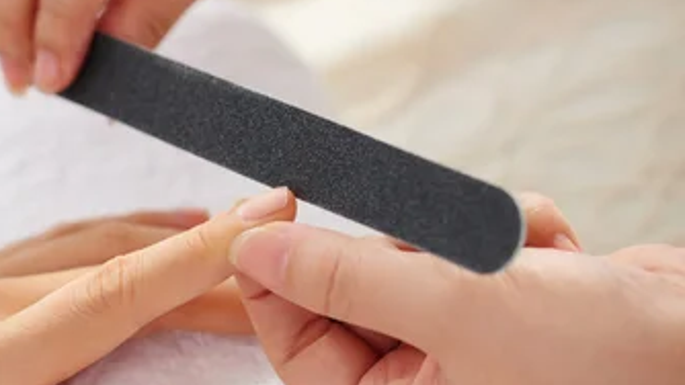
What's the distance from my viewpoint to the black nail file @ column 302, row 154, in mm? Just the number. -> 504
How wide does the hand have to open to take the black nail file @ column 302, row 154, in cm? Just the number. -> 1.8
